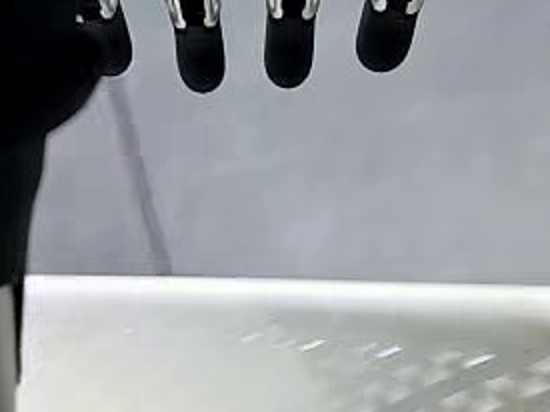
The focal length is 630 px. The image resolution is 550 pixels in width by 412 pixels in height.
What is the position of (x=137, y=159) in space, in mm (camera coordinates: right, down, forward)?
(-147, -50, 665)

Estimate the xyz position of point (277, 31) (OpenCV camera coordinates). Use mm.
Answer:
(0, -45, 163)

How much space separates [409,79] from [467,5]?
6.7cm

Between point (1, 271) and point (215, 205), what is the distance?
1.818 feet

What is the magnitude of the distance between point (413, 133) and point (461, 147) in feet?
0.13

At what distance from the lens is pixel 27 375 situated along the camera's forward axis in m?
0.32

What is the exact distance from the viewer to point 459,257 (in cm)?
50.7

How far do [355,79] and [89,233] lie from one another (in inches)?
14.15

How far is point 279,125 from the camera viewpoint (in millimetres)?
574

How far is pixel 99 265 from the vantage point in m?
0.71

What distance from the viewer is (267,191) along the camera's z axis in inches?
23.18

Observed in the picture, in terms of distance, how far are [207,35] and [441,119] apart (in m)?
0.37

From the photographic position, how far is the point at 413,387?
203 mm

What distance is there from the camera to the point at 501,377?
18.6 centimetres

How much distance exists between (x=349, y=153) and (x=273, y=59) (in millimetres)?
378

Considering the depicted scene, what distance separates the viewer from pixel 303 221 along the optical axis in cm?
57.3

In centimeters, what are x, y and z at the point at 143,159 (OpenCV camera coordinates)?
(-14.0, -5.0, 66.0)

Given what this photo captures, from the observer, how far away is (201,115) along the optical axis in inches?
24.23
